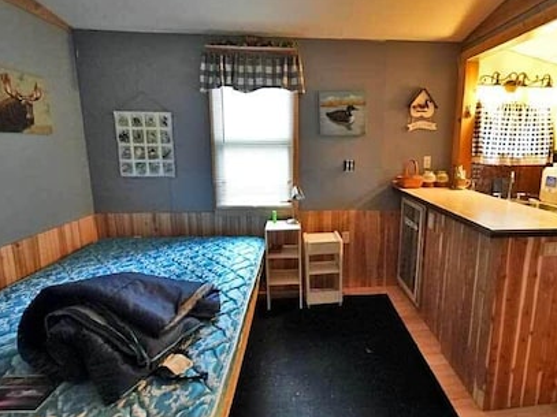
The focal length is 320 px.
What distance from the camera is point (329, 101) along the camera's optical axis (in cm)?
292

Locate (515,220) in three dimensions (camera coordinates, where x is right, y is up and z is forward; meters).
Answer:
(1.35, -0.07, 1.65)

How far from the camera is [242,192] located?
318cm

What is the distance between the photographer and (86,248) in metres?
2.96

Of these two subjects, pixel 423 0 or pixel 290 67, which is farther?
pixel 290 67

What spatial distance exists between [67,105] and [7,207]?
100 cm

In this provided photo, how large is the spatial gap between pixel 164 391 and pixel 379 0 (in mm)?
2672

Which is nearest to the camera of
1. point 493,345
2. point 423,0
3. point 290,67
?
point 493,345

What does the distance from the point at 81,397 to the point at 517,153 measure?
11.7 ft

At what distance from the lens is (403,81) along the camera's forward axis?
114 inches

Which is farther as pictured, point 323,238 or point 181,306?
point 323,238

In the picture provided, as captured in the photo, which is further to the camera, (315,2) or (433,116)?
(433,116)

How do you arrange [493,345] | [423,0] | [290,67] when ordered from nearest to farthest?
[493,345] < [423,0] < [290,67]

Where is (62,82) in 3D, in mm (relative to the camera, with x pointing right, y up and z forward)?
(-1699, 1024, 2807)

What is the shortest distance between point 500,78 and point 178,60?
299 cm

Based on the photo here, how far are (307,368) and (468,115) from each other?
2611 millimetres

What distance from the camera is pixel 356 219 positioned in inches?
124

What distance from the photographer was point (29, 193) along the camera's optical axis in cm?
249

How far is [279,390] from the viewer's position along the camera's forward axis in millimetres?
1994

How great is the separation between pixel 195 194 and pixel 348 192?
1479 millimetres

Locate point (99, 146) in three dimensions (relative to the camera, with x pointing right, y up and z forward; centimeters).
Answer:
(-157, 57, 312)

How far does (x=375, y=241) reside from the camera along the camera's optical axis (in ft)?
10.4

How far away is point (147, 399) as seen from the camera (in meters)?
1.21
